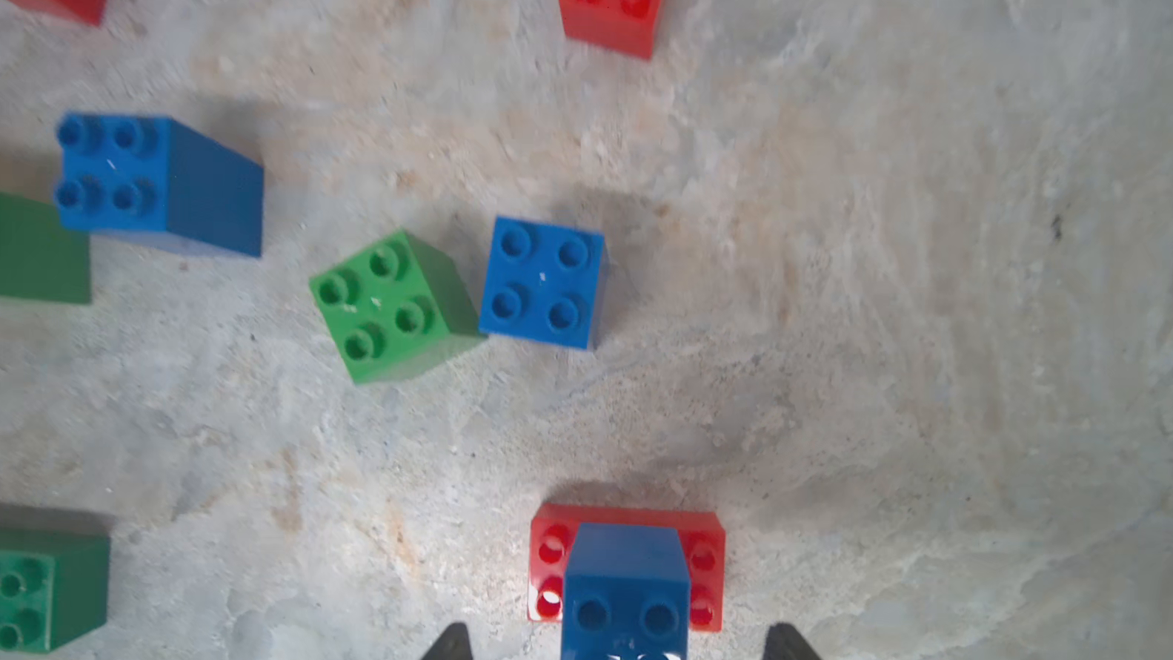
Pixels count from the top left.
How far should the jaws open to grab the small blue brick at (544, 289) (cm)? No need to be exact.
3 cm
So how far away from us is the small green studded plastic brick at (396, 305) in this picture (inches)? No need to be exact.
6 in
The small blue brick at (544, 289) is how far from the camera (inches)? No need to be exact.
6 in
